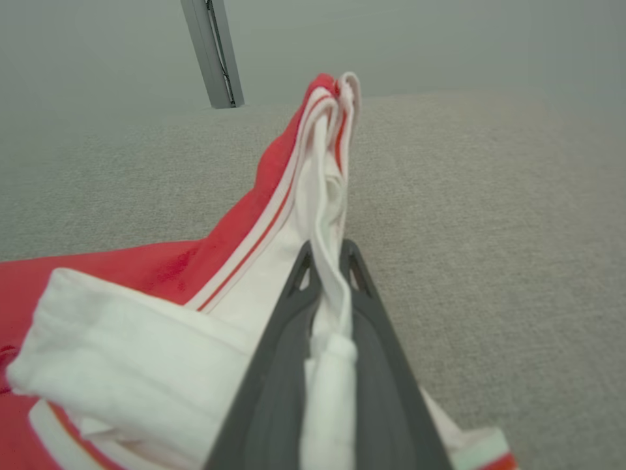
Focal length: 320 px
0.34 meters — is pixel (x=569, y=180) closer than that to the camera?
Yes
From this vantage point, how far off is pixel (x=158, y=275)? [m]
0.156 meters
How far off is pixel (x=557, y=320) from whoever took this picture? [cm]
13.8 centimeters
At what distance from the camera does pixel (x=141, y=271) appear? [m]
0.157 meters
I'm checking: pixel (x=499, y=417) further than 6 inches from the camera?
No
